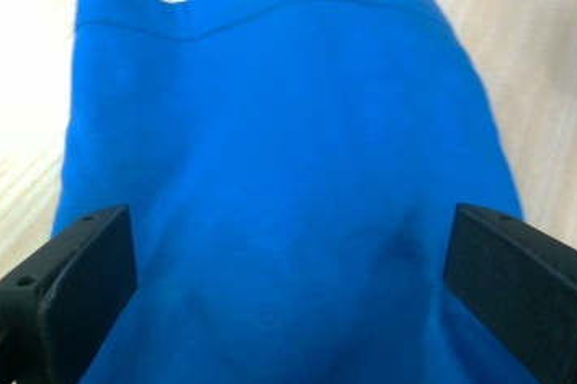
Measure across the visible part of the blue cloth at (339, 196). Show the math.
Real size ≈ 14.2 cm
Endpoints: (61, 196), (515, 196)
Apparent size = 515 - 61 = 454 px
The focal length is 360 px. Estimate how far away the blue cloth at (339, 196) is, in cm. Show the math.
Depth = focal length * real size / apparent size = 360 * 14.2 / 454 = 11.3 cm
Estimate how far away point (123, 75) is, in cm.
12.7
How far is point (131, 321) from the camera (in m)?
0.088
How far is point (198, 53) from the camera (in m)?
0.137
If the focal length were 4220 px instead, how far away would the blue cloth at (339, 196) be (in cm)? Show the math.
Depth = focal length * real size / apparent size = 4220 * 14.2 / 454 = 132.0 cm
